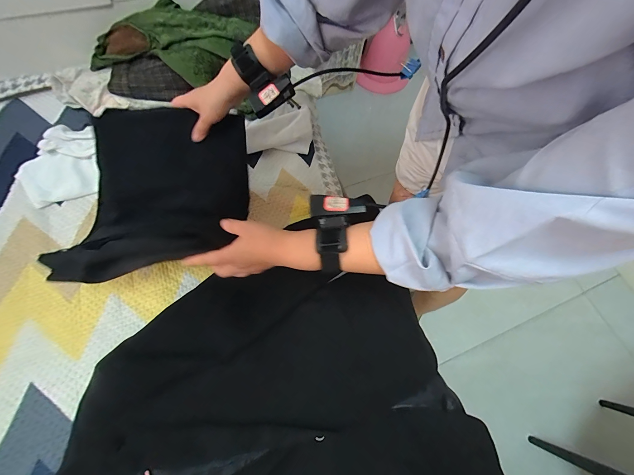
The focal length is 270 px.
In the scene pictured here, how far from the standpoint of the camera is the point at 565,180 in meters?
0.166

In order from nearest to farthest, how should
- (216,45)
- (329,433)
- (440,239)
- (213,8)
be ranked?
1. (440,239)
2. (329,433)
3. (216,45)
4. (213,8)

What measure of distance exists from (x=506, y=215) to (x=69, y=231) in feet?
2.626

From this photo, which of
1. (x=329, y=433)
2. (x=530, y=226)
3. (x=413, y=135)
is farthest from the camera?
(x=413, y=135)

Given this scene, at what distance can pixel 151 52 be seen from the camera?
0.647m

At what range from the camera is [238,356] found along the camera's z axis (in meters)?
0.502

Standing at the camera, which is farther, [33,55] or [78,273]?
[33,55]

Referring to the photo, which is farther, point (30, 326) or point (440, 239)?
point (30, 326)

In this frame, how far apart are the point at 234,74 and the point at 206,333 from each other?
1.431 feet

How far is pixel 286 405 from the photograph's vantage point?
0.498 metres

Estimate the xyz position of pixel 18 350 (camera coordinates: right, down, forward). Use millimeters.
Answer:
(-553, 209, 507)

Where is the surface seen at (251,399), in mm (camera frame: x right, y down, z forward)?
(-117, 289, 489)

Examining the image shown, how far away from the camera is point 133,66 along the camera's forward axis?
0.658m

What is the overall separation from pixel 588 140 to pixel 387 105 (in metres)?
1.699

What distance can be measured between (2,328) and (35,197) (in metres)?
0.285

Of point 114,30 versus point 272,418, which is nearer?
point 272,418

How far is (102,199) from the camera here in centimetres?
51.3

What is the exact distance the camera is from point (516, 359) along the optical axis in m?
1.130

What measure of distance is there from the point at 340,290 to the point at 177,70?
606 mm

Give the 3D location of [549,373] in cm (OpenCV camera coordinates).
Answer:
(95.1, 55.8, 111.9)

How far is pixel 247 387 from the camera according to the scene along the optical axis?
493 millimetres

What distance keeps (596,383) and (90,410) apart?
64.64 inches

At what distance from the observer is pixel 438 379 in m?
0.534
